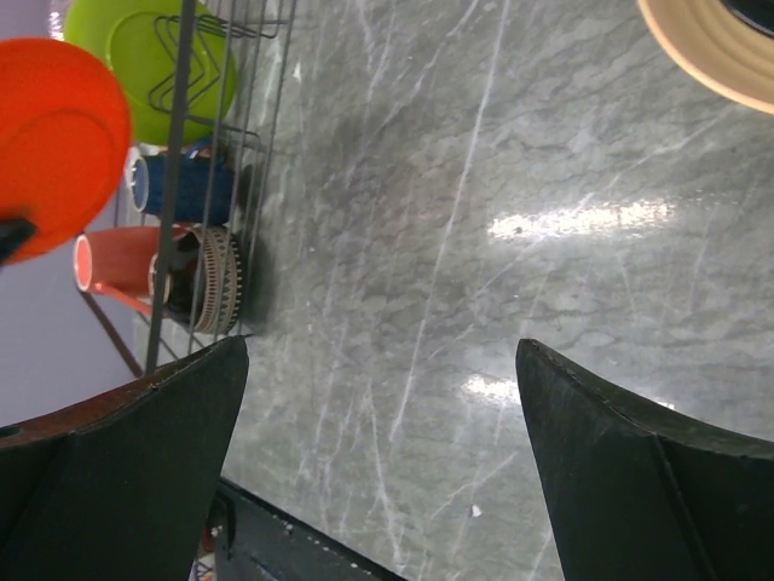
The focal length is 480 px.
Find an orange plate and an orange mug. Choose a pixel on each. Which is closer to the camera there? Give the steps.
Orange plate: at (65, 126), depth ≈ 26.8 cm
Orange mug: at (111, 259), depth ≈ 47.5 cm
Depths: 26.8 < 47.5
Closer: orange plate
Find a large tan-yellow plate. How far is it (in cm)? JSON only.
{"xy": [727, 55], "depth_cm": 18.9}
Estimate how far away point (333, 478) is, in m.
0.412
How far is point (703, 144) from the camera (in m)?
0.211
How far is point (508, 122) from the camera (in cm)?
27.9
